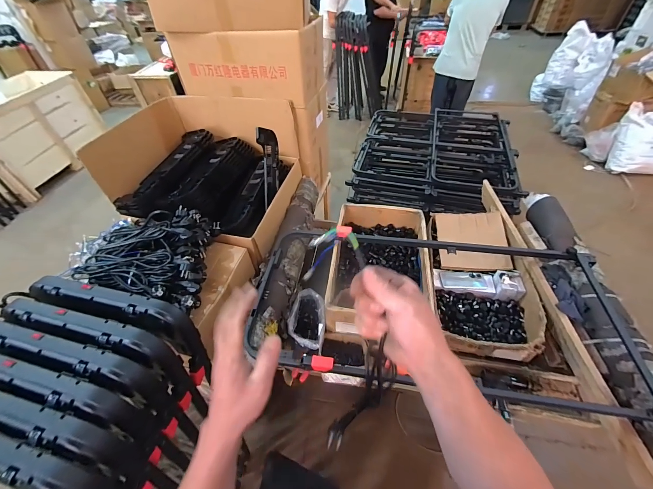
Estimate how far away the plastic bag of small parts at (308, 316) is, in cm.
98.3
